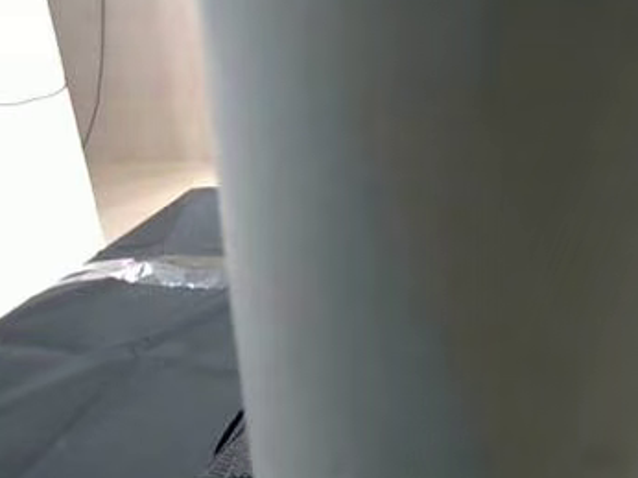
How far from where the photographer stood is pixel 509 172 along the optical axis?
0.044m

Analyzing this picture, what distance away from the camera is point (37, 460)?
395 millimetres

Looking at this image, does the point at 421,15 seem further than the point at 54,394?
No

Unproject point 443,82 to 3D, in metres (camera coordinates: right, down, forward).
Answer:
(0.008, -0.009, 0.044)

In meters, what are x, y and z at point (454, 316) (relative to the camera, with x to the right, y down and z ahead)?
(0.009, 0.005, 0.048)

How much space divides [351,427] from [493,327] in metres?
0.013

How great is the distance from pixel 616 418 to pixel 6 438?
42.6cm

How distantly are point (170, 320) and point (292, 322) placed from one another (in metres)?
0.483

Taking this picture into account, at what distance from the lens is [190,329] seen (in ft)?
1.671

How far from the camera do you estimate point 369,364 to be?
0.051 metres

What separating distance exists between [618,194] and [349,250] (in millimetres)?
17

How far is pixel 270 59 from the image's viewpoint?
0.161ft

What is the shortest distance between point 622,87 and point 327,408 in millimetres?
30

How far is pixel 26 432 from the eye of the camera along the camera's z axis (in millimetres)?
419

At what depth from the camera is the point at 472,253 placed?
0.152 feet

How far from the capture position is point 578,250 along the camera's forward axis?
0.045 m

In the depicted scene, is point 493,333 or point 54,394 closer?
point 493,333

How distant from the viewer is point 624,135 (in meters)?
0.043

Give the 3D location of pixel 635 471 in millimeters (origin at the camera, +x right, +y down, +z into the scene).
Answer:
(22, 16, 49)
